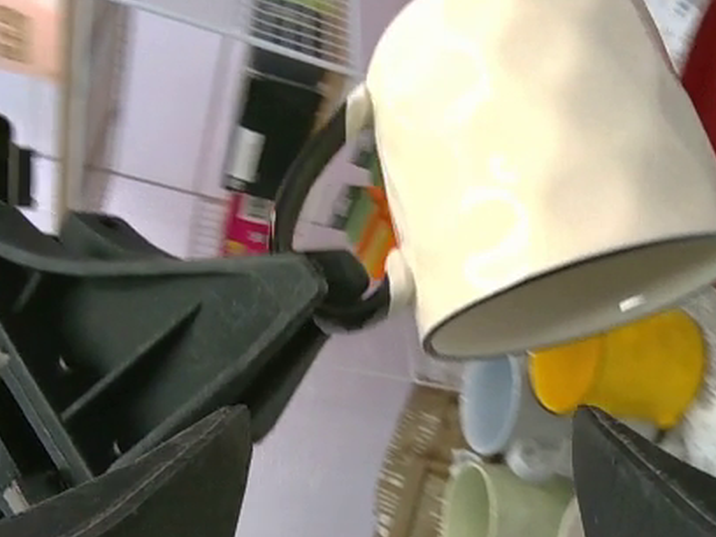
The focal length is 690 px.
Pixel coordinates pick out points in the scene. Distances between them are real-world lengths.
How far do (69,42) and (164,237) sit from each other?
0.413m

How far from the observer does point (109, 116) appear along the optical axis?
0.586m

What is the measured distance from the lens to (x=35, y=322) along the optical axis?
0.202 metres

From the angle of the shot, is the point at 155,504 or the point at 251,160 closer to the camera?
the point at 155,504

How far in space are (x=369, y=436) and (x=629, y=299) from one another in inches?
27.86

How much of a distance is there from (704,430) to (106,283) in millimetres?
378

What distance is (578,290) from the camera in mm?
208

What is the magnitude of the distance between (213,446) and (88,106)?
1.363 ft

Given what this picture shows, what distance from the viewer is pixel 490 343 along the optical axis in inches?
8.05

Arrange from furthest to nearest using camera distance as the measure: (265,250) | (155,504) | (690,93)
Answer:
(265,250)
(690,93)
(155,504)

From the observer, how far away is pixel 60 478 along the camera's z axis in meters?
0.184

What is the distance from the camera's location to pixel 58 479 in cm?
18.3

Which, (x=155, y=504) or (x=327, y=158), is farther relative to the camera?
(x=327, y=158)

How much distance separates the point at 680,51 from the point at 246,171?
0.341 m

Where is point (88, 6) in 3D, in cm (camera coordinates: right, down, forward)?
(-15.4, -15.0, 42.4)

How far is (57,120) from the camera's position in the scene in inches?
18.43

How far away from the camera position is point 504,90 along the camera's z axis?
16.5 centimetres

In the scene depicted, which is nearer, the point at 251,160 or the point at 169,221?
the point at 251,160

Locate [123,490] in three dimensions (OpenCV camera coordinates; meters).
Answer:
(-0.033, 0.031, 0.096)

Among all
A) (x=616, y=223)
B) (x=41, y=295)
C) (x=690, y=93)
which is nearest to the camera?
(x=616, y=223)

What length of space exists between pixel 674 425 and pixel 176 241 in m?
0.594

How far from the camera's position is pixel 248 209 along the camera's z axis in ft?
2.062

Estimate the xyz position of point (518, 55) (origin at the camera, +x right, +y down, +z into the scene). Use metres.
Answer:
(0.038, -0.050, 0.166)
